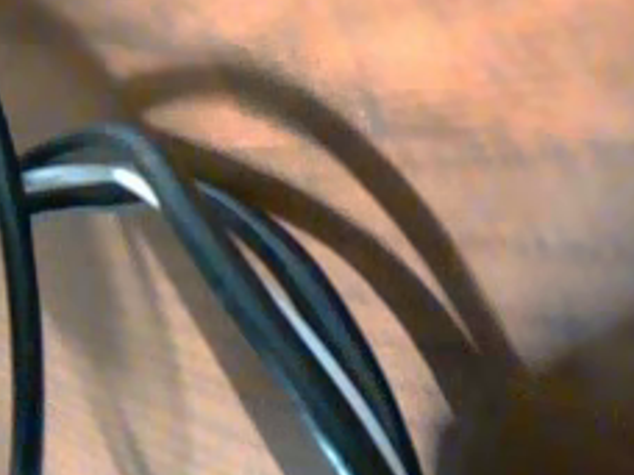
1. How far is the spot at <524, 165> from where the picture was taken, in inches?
3.0 in
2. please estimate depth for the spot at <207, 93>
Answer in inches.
4.5 in
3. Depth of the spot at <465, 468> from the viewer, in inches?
3.6 in
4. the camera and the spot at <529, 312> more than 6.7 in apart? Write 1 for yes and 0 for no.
0
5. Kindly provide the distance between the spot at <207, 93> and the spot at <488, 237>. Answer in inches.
1.9 in
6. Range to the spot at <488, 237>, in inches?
3.2 in
